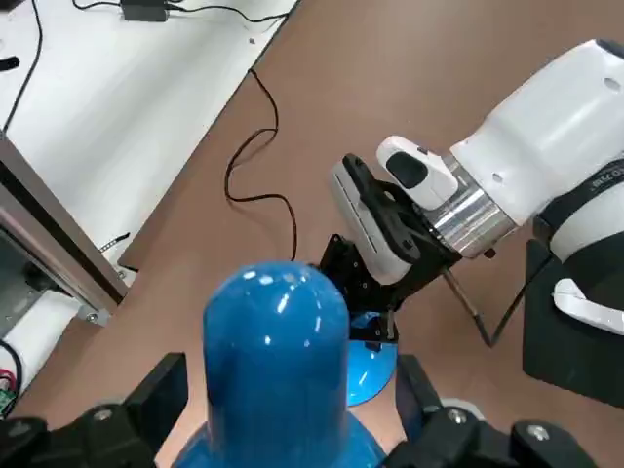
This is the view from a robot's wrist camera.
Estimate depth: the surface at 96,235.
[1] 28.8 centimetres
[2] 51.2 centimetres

[2] 51.2 centimetres

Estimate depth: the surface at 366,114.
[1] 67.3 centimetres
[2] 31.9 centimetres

[1] 67.3 centimetres

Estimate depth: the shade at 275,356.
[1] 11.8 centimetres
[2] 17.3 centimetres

[1] 11.8 centimetres

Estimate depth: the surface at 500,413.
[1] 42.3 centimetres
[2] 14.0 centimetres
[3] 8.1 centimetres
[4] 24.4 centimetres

[1] 42.3 centimetres

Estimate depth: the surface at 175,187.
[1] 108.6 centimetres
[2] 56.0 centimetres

[2] 56.0 centimetres

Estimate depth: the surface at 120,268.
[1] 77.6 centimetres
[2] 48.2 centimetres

[2] 48.2 centimetres

